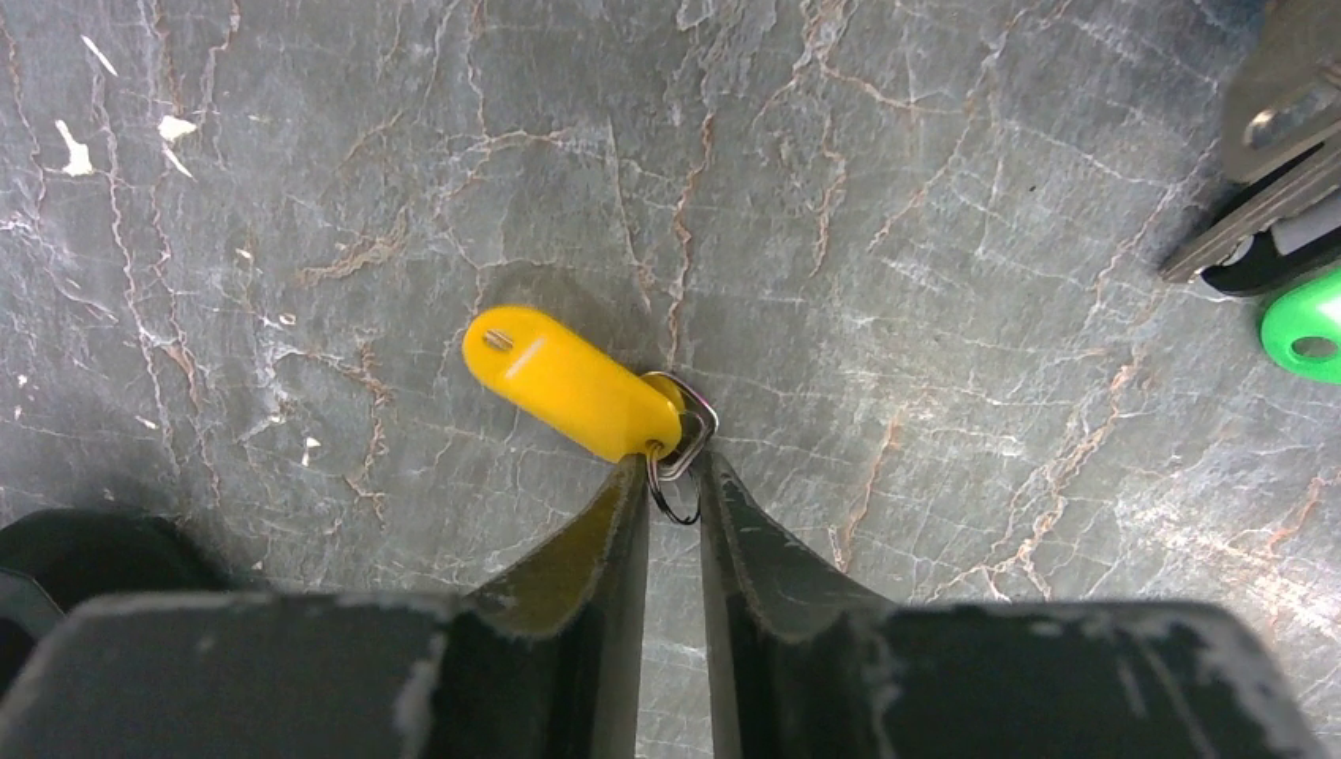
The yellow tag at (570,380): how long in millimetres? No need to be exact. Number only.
49
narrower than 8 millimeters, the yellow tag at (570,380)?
nope
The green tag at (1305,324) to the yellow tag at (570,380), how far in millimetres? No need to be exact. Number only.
132
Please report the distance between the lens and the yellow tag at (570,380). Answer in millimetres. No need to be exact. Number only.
137
